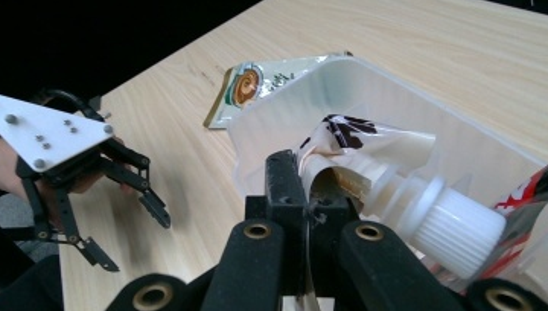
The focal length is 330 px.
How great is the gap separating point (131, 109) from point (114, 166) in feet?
0.782

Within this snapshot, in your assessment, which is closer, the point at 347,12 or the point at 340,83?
the point at 340,83

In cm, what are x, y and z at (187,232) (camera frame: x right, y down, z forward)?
(-8.6, 7.7, 33.0)

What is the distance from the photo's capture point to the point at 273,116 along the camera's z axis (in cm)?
29.6

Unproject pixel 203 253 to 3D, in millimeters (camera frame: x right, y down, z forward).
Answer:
(-67, 92, 310)

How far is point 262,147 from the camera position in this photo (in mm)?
306

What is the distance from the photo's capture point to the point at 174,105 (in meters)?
0.481

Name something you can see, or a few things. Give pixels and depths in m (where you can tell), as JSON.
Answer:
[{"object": "pouch", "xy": [366, 148]}, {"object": "packet", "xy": [254, 84], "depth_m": 0.430}, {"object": "container", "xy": [297, 98], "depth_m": 0.299}]

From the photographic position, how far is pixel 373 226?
2.84 inches

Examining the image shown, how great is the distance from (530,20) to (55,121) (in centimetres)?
49.9

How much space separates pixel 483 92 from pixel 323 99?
16.8cm

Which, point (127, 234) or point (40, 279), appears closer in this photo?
point (127, 234)

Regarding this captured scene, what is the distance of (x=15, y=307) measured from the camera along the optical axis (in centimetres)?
36.5

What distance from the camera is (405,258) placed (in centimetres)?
6.2

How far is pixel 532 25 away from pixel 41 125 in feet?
1.647

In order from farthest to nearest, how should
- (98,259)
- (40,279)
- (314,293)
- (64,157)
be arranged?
1. (40,279)
2. (98,259)
3. (64,157)
4. (314,293)

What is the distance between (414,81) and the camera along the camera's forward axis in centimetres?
37.9

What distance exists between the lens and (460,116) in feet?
0.709
